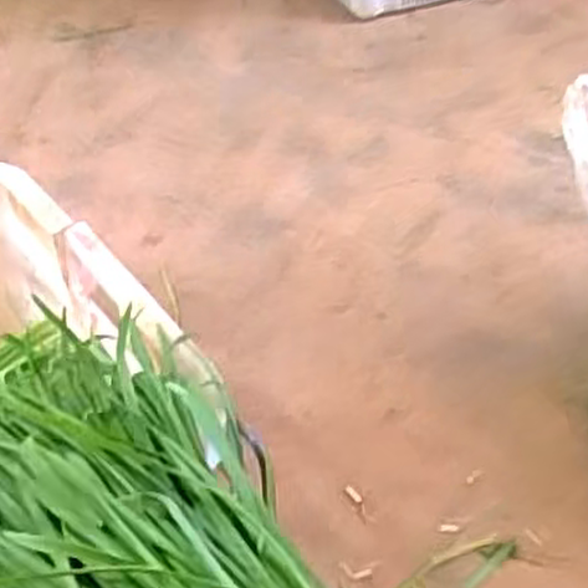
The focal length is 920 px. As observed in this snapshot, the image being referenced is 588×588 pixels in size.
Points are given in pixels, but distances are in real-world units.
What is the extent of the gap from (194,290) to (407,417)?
32.7 centimetres

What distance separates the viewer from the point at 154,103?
1.523 metres

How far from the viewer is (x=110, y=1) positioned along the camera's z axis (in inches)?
69.31

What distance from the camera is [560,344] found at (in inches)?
43.32

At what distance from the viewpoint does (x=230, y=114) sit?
58.55 inches

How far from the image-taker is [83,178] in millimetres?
1438

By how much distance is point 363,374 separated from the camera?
3.556ft

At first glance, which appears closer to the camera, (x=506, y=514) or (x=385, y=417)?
(x=506, y=514)

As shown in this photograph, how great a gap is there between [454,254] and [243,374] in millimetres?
339

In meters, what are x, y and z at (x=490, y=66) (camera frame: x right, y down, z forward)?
(0.323, -0.375, 1.506)

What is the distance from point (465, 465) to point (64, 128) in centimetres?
89.3

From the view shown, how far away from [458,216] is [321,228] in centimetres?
18.7

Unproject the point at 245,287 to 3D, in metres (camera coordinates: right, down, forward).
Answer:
(-0.064, -0.009, 1.200)

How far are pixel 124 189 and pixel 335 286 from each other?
16.09 inches

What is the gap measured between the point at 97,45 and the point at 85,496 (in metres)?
1.359

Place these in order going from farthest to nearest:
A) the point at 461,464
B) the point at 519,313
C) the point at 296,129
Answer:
1. the point at 296,129
2. the point at 519,313
3. the point at 461,464

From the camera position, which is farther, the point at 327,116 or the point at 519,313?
the point at 327,116

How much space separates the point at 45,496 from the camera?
476 millimetres

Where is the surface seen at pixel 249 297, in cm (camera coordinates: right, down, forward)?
(-5.8, 0.4, 118.7)

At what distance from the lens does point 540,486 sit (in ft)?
3.127

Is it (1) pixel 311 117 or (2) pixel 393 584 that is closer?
(2) pixel 393 584

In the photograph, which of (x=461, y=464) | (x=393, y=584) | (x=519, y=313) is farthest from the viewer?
(x=519, y=313)

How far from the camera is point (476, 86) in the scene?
148.3 centimetres
